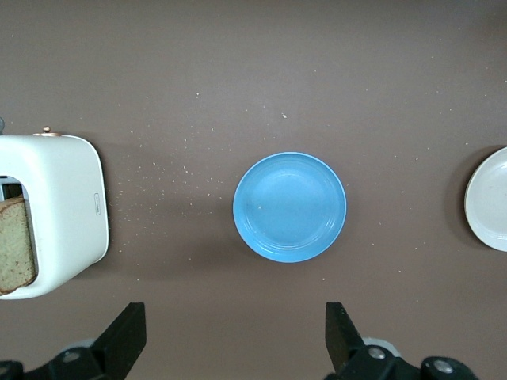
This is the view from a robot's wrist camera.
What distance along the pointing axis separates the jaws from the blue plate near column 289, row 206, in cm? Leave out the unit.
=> 39.3
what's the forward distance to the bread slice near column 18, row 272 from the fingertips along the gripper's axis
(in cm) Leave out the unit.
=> 21.4
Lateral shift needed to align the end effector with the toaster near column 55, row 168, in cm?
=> 26.4 to the left
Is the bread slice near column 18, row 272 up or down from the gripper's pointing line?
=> down
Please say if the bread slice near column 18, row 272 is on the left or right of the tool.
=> left
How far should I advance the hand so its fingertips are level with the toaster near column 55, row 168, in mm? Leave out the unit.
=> 258
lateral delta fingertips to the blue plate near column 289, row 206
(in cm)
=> 7.0 to the right
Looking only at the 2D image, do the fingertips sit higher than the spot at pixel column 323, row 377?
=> yes
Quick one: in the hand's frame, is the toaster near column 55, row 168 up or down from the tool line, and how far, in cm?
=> 7.4 up
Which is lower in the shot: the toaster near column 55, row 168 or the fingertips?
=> the fingertips
